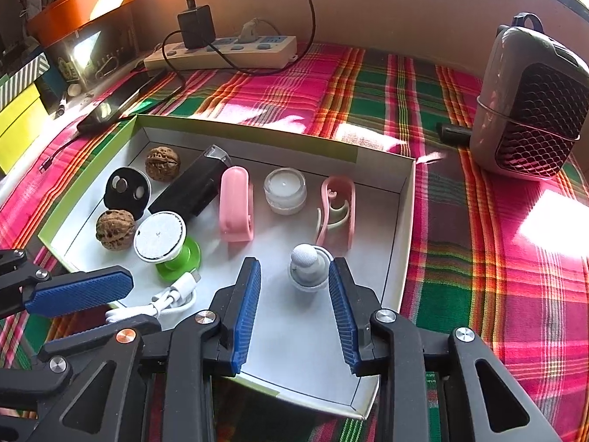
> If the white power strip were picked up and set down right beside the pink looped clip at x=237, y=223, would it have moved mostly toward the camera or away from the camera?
toward the camera
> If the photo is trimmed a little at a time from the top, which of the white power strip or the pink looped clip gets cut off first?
the white power strip
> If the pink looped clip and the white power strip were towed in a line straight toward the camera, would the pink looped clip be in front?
yes
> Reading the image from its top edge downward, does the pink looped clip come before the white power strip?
no
